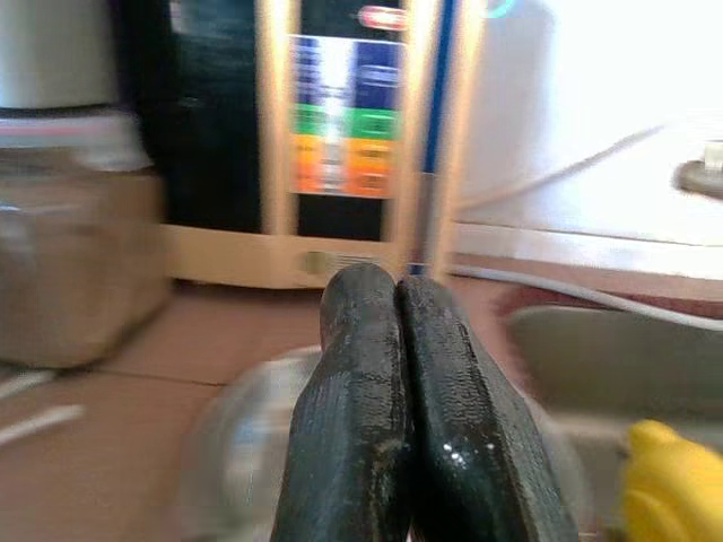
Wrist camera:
Question: Give the depth of point (x=269, y=421) relative to the camera. Answer in a sentence.
Answer: In camera coordinates, point (x=269, y=421) has a depth of 220 mm.

Question: I'd like to know which is nearer the camera: point (x=282, y=36) or point (x=234, y=260). Answer in a sentence.
Answer: When point (x=282, y=36) and point (x=234, y=260) are compared by distance to the camera, the closer is point (x=282, y=36).

Question: Need to know if point (x=633, y=519) is further from the camera than point (x=123, y=157).
Answer: yes

Question: Estimate how far point (x=229, y=474) lies from point (x=269, y=421) in the physical scene. Answer in a sentence.
Answer: Between point (x=269, y=421) and point (x=229, y=474), the distance is 34 mm.

Question: Point (x=18, y=140) is it farther from camera than point (x=229, y=474)?
Answer: yes

